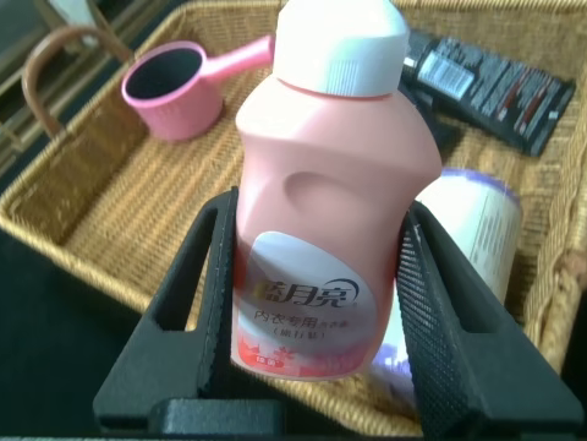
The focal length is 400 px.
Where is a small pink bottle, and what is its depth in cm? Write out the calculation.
Location: (329, 195)
Edge pixels: (238, 188), (421, 191)
Apparent size = √((421 − 238)² + (191 − 188)²) = 183 px
Real size ≈ 4.3 cm
Depth = focal length × real size / apparent size = 400 × 4.3 / 183 = 9.4 cm
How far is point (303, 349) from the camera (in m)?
0.10
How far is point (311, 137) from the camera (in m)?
0.08
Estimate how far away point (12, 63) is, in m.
1.48
